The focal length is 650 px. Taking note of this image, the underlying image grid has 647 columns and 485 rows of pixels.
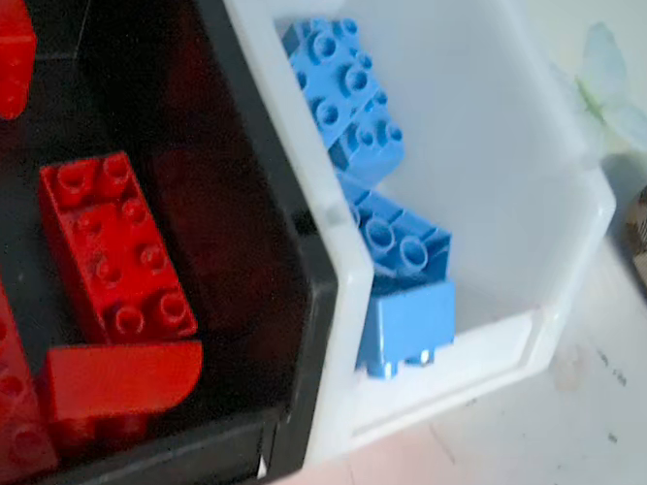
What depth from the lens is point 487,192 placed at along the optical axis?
27.4 cm

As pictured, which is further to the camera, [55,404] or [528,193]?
[528,193]

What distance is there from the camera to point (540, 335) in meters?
0.262

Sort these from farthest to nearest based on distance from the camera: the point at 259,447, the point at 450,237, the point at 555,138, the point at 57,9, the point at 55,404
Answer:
1. the point at 450,237
2. the point at 555,138
3. the point at 57,9
4. the point at 259,447
5. the point at 55,404

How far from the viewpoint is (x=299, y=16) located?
30.8 cm

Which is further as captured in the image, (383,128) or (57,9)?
(383,128)

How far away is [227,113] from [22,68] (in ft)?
0.259

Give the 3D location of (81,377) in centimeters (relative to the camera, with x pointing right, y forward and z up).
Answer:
(-6.8, 17.2, -3.5)

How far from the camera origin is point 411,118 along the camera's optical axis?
0.298 metres

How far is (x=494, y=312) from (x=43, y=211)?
0.177 metres

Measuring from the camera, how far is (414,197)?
0.988ft

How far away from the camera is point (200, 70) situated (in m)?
0.194

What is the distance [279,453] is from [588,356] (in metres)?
0.205

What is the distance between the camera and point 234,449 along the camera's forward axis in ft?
0.597

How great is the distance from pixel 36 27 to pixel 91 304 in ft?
0.329

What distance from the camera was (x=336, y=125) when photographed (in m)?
0.257

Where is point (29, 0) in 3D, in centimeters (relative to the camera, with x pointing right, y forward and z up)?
(-10.0, 22.4, 7.5)

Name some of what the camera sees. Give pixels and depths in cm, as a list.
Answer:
- black bin [294,212]: 17.7 cm
- white bin [475,73]: 27.4 cm
